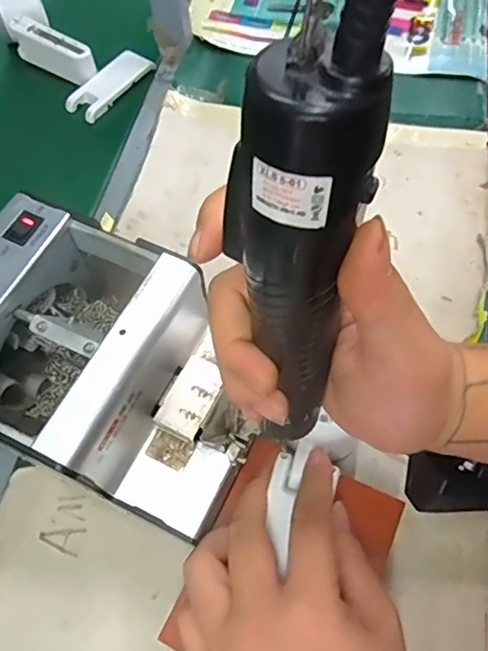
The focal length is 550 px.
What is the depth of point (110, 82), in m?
0.590
